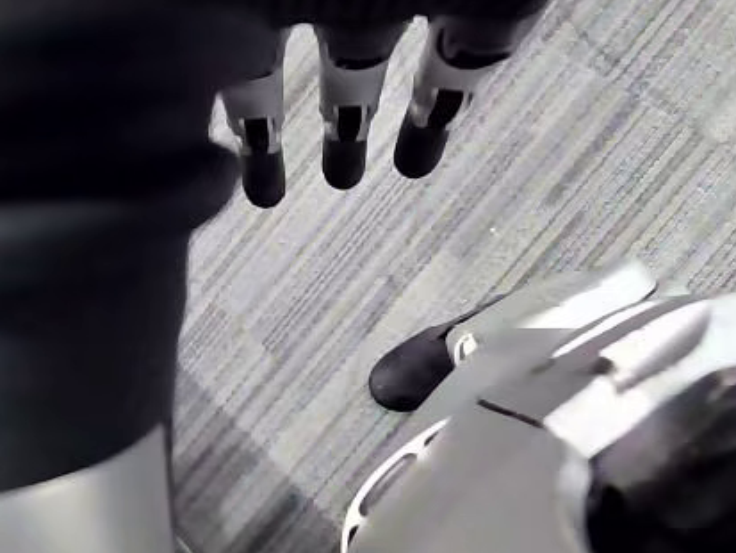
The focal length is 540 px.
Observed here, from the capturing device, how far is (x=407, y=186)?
0.64 meters

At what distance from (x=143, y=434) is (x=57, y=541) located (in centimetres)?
1.6

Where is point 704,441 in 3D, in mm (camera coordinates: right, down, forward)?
(66, 33, 119)

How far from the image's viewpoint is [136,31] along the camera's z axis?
47 mm

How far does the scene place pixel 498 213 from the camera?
0.62 m

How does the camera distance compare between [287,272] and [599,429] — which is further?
[287,272]

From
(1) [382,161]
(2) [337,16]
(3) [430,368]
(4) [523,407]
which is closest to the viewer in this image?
(2) [337,16]

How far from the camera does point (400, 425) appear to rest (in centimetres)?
59.6

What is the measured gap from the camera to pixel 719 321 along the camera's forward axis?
0.518ft

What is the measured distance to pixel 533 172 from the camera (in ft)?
2.06

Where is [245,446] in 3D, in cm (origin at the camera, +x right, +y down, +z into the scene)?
(-14.3, 19.9, 60.7)

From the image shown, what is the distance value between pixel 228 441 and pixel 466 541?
544mm

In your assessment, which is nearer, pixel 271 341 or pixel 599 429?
pixel 599 429

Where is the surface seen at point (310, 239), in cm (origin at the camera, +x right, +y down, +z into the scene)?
(-6.9, -4.4, 64.3)

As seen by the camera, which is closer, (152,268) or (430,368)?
(152,268)

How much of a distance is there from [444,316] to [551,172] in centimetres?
19.2

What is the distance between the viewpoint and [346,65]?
143 millimetres

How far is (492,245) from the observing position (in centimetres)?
62.0

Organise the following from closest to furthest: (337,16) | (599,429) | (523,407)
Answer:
(337,16) → (599,429) → (523,407)

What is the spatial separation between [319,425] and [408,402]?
0.10m

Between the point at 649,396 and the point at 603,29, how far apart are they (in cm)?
61.0

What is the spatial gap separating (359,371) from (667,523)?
1.674ft

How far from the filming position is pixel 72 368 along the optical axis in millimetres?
57
